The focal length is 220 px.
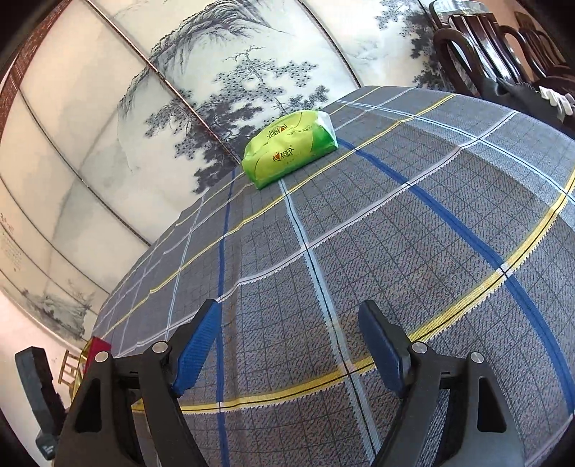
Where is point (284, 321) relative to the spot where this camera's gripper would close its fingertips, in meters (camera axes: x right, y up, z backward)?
(-0.004, -0.020, -0.024)

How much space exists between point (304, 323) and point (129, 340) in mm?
356

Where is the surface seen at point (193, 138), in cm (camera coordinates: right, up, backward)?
(-28.9, 31.9, -57.8)

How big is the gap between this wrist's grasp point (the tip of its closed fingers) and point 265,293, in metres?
0.057

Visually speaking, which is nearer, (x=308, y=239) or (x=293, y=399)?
(x=293, y=399)

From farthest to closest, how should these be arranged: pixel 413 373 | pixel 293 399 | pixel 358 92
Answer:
pixel 358 92
pixel 293 399
pixel 413 373

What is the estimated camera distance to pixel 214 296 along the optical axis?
0.225 metres

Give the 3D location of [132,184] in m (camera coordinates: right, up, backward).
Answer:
(-0.547, 0.204, -0.614)

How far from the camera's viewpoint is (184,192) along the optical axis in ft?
2.226

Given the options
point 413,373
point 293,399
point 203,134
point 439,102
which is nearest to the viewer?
point 413,373

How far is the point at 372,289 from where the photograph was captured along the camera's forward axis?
0.424 ft

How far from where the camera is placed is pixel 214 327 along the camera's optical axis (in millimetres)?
102

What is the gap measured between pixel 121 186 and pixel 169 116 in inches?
12.28

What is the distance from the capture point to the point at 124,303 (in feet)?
1.470

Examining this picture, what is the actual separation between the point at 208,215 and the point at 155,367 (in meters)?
0.376

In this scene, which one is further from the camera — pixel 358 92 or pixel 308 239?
pixel 358 92

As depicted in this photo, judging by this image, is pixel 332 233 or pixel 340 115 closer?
pixel 332 233

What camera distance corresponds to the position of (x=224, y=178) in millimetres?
530

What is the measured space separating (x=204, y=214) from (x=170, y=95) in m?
0.418

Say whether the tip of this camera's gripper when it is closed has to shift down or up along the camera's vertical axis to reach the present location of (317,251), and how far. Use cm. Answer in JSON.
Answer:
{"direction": "up", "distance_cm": 3.0}

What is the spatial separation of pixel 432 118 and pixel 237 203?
1.051ft

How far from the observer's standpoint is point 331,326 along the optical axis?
0.423ft

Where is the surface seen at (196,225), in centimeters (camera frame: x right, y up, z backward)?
(-18.7, 3.6, -42.0)

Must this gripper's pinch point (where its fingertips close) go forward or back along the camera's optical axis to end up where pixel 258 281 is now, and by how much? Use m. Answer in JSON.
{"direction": "forward", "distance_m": 0.066}

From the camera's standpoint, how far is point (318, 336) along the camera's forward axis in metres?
0.129

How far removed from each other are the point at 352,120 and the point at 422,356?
0.366 m

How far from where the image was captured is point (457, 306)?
88 mm
